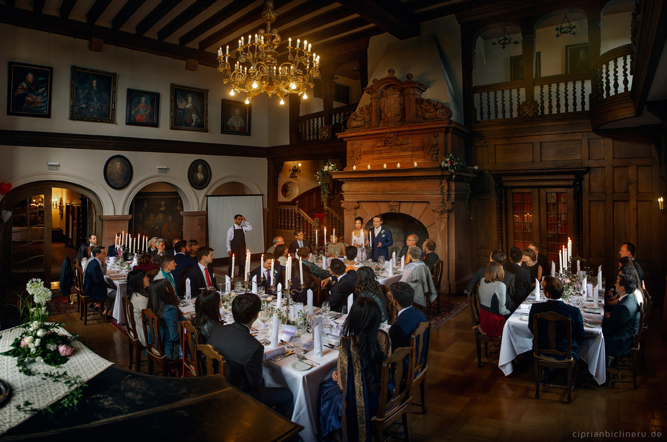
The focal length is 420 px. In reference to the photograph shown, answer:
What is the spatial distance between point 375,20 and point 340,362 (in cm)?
796

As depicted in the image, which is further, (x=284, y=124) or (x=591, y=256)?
(x=284, y=124)

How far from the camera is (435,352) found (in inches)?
232

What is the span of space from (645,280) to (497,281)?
514 centimetres

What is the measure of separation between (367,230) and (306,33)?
216 inches

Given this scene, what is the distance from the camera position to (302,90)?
669cm

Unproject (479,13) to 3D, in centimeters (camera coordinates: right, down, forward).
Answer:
(326, -463, 938)

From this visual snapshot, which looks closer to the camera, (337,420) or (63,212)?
(337,420)

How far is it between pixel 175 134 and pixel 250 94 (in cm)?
656

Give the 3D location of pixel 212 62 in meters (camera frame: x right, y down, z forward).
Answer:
(-3.59, -4.69, 12.43)

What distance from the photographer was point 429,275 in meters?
6.99

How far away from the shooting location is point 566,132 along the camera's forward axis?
875 cm

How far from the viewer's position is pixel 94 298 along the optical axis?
23.7 ft

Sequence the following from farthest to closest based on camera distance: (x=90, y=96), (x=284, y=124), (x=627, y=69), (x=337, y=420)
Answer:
(x=284, y=124) → (x=90, y=96) → (x=627, y=69) → (x=337, y=420)

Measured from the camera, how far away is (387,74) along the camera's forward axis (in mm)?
10259

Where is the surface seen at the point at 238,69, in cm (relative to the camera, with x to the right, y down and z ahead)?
(-145, -232, 644)

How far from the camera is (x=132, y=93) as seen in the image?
11287mm

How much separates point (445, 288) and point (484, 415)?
507 cm

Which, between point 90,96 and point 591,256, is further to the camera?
point 90,96

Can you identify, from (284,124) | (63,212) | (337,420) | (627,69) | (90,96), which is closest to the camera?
(337,420)

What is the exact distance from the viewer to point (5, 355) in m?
2.71

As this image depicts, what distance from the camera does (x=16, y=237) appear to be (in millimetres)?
10260

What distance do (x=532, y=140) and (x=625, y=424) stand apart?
6516 millimetres
